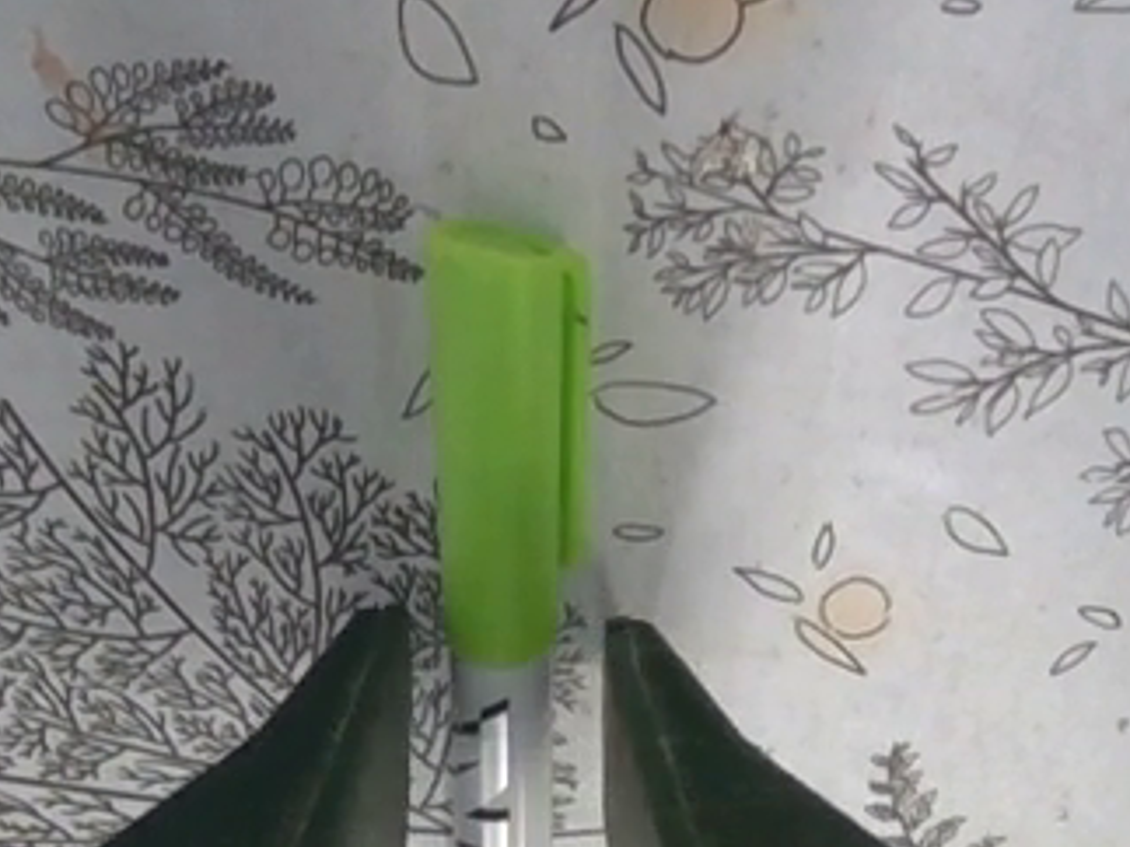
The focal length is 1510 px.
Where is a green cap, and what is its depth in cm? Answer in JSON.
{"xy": [502, 278], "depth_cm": 12.8}
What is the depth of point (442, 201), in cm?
13.1
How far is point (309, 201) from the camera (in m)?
0.131
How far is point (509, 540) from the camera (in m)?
0.140
